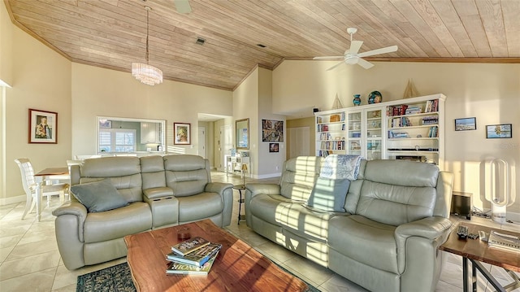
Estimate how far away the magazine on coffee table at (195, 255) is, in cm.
151.8
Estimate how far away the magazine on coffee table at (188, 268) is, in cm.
142.1
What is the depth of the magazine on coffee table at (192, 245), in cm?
166.4
